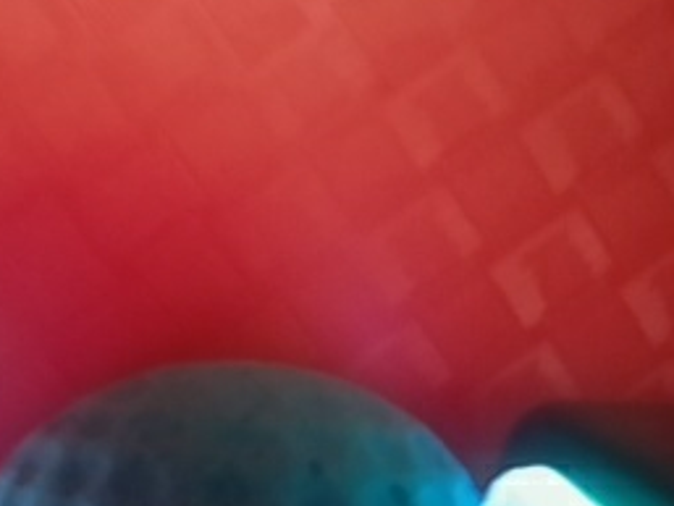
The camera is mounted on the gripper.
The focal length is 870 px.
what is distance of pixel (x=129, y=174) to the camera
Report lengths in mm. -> Roughly 72 mm
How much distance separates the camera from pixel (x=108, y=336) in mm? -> Roughly 75 mm
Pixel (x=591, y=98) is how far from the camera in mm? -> Roughly 82 mm
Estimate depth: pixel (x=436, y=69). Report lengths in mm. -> Roughly 78 mm
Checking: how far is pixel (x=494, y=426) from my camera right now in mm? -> Roughly 85 mm
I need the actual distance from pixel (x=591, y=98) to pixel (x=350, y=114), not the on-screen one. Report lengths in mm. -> Roughly 22 mm
